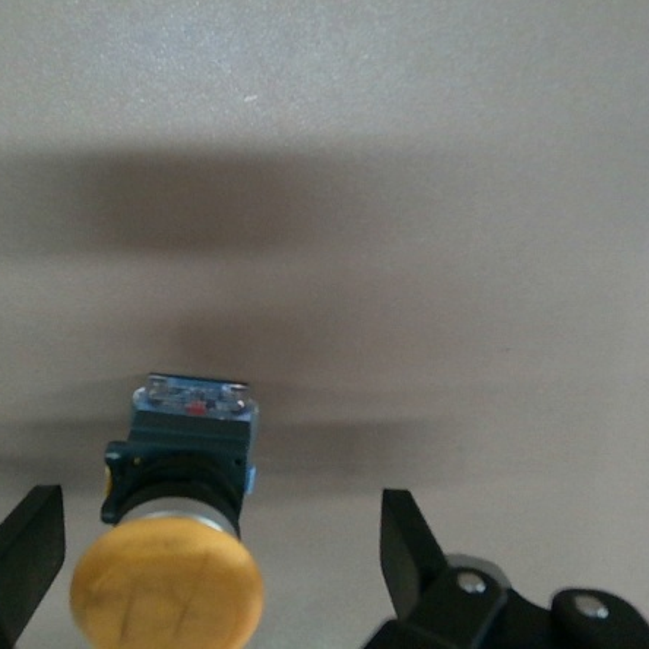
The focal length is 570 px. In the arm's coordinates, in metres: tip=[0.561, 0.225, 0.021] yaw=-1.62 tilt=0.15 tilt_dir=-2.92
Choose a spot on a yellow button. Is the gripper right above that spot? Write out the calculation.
Yellow button: at (162, 582)
Going straight down, the gripper lands at: (228, 458)
Offset right in the picture ≈ -0.011 m
Offset up in the picture ≈ 0.018 m, after correcting for the viewing angle (in raw pixels, the point is below the landing spot)
Picture right, in the arm's axes = (cos(yaw), sin(yaw)) = (cos(-1.62), sin(-1.62)) = (-0.049, -0.999)
Picture up, in the arm's axes = (-sin(yaw), cos(yaw)) = (0.999, -0.049)
Move = offset right × picture right + offset up × picture up = -0.011 × (-0.049, -0.999) + 0.018 × (0.999, -0.049) = (0.019, 0.010) m
Target = tip + move = (0.561, 0.225) + (0.019, 0.010) = (0.580, 0.235) m
Distance to move = √(0.019² + 0.010²) = 0.021 m
Lined up (within 0.02 m)? 0.021 ≥ 0.02, so no
